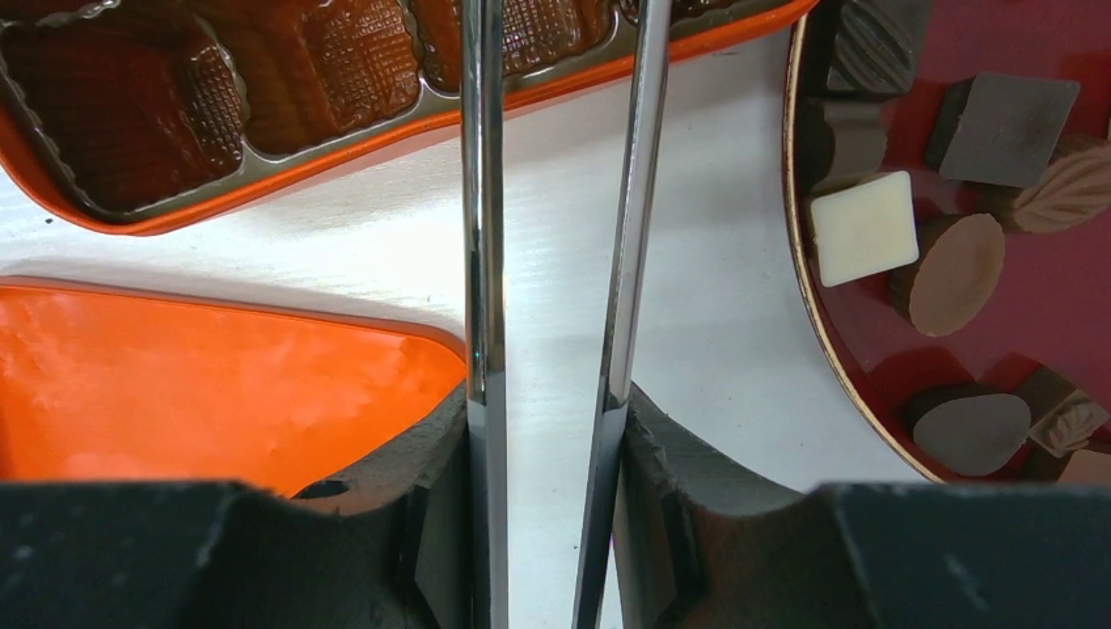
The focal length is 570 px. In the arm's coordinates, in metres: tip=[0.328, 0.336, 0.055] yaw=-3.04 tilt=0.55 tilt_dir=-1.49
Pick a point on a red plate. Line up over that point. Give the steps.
Red plate: at (1031, 38)
Spot straight below the gripper: (546, 321)
Gap right in the picture: about 0.132 m
Gap up in the picture: about 0.086 m
Picture right, in the arm's axes = (cos(yaw), sin(yaw)) = (cos(-3.04), sin(-3.04)) = (-0.995, -0.101)
Picture up, in the arm's axes = (-sin(yaw), cos(yaw)) = (0.101, -0.995)
Move = gap right * picture right + gap up * picture up = 0.132 * (-0.995, -0.101) + 0.086 * (0.101, -0.995) = (-0.123, -0.099) m
Target = tip + move = (0.328, 0.336) + (-0.123, -0.099) = (0.205, 0.237) m
Distance to move = sqrt((-0.123)^2 + (-0.099)^2) = 0.158 m
Lined up to begin with (within 0.02 m)? 0.158 >= 0.02, so no
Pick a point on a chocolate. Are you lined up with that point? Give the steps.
Chocolate: at (1005, 112)
Spot straight below the gripper: (546, 321)
Gap right in the picture: about 0.120 m
Gap up in the picture: about 0.067 m
Picture right, in the arm's axes = (cos(yaw), sin(yaw)) = (cos(-3.04), sin(-3.04)) = (-0.995, -0.101)
Picture up, in the arm's axes = (-sin(yaw), cos(yaw)) = (0.101, -0.995)
Move = gap right * picture right + gap up * picture up = 0.120 * (-0.995, -0.101) + 0.067 * (0.101, -0.995) = (-0.113, -0.079) m
Target = tip + move = (0.328, 0.336) + (-0.113, -0.079) = (0.215, 0.257) m
Distance to move = sqrt((-0.113)^2 + (-0.079)^2) = 0.138 m
Lined up (within 0.02 m)? 0.138 >= 0.02, so no
